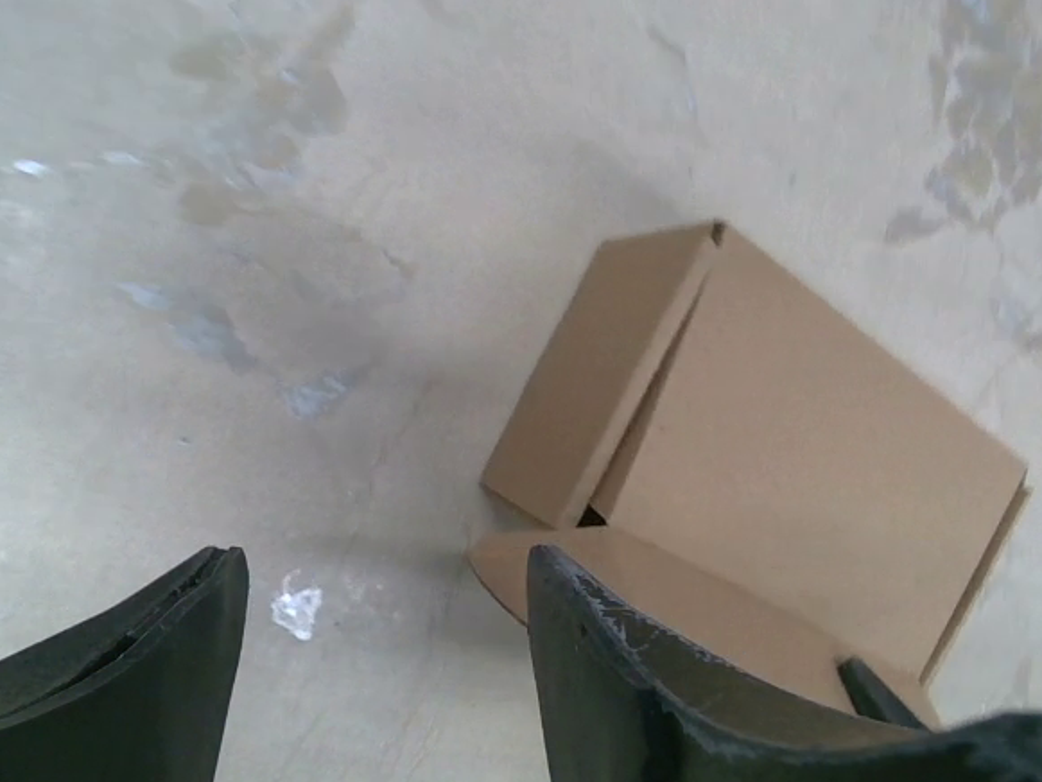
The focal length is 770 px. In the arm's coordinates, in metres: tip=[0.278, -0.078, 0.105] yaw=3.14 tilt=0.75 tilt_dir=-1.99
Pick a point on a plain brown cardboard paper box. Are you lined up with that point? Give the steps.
Plain brown cardboard paper box: pixel (721, 420)
Spot straight below the gripper: (287, 469)
Error right in the image ≈ 0.110 m
Error up in the image ≈ 0.018 m
Image right, in the arm's axes = (cos(yaw), sin(yaw)) = (cos(3.14), sin(3.14)) = (-1.000, 0.002)
Image up, in the arm's axes = (-sin(yaw), cos(yaw)) = (-0.002, -1.000)
Move = error right × image right + error up × image up = 0.110 × (-1.000, 0.002) + 0.018 × (-0.002, -1.000) = (-0.110, -0.018) m
Target = tip + move = (0.278, -0.078) + (-0.110, -0.018) = (0.168, -0.096) m
Distance to move = √((-0.110)² + (-0.018)²) = 0.111 m
Lined up (within 0.02 m)? 0.111 ≥ 0.02, so no
